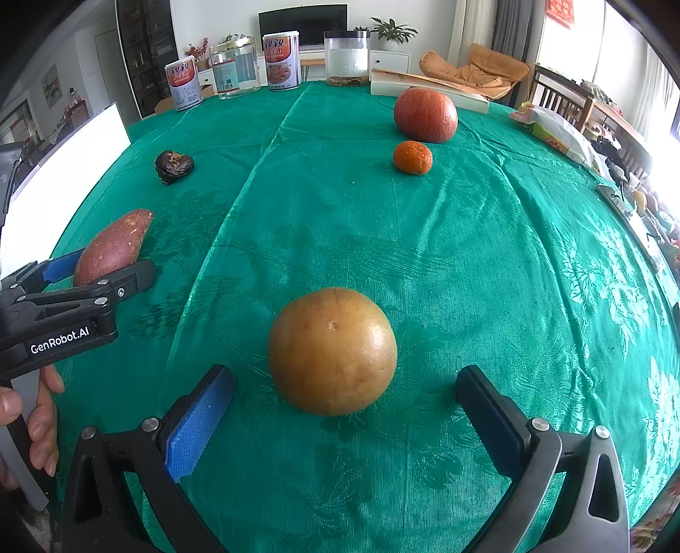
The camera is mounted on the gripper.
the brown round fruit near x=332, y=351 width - 43 millimetres.
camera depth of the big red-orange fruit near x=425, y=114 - 197 millimetres.
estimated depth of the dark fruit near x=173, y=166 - 185 millimetres.
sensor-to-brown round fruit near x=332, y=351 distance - 74 millimetres.
